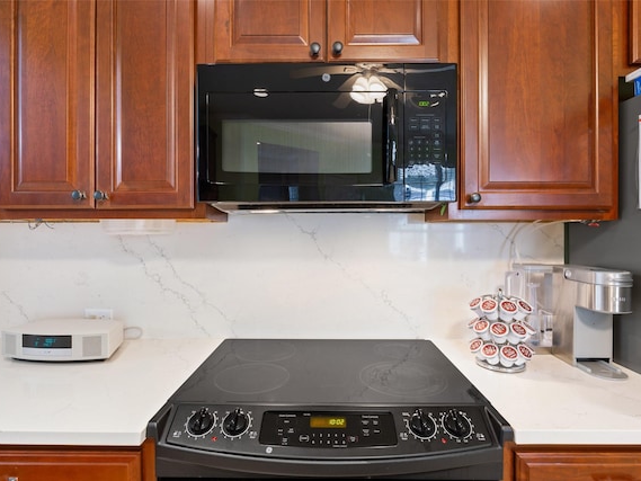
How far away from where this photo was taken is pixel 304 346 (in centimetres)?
137

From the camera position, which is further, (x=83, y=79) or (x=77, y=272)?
(x=77, y=272)

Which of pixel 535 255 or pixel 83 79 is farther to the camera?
pixel 535 255

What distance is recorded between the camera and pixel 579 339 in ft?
3.81

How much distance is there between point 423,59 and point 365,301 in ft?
2.87

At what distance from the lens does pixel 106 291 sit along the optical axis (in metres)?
1.47

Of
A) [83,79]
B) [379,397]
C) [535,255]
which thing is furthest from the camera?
[535,255]

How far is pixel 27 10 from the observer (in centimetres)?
114

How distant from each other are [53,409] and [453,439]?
96cm

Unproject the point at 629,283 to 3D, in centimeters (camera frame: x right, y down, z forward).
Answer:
(89, 12, 104)

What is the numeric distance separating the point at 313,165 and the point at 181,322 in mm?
860

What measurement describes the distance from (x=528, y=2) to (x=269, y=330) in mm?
1412

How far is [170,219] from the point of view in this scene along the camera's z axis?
118 centimetres

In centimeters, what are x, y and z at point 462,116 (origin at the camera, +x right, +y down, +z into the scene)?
(43, -38, 110)

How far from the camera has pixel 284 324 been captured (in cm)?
146

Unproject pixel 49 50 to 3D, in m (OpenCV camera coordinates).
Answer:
(-0.84, -0.59, 1.14)

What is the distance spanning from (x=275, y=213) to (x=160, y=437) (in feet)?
2.72

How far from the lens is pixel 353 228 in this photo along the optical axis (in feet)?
4.74

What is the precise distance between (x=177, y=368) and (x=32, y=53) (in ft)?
3.54

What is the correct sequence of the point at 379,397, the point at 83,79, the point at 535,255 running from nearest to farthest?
the point at 379,397
the point at 83,79
the point at 535,255

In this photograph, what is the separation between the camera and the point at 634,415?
86 cm

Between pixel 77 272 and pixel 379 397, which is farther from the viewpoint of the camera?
pixel 77 272

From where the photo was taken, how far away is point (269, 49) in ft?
3.66
